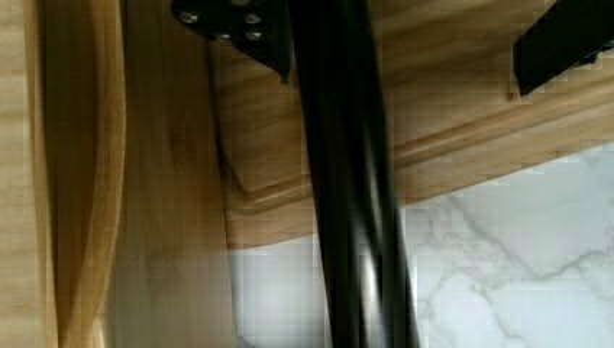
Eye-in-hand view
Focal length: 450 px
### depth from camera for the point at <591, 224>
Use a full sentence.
From the viewpoint of this photo, the point at <591, 224> is 19.1cm away.

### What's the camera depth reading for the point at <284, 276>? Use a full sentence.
The image puts the point at <284, 276> at a depth of 19.8cm.

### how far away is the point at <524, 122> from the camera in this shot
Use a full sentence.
The distance between the lens and the point at <524, 122> is 18.4cm.

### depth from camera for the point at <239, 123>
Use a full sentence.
From where the picture was taken, the point at <239, 123> is about 18.7cm away.

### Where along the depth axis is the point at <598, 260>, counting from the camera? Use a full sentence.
The point at <598, 260> has a depth from the camera of 19.0cm.

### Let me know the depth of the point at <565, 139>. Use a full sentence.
The range from the camera to the point at <565, 139> is 18.4cm.

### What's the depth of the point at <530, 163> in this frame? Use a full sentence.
From the lens, the point at <530, 163> is about 18.6cm away.

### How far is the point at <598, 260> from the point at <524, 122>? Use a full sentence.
The real-world distance between the point at <598, 260> and the point at <524, 122> is approximately 6.8cm.

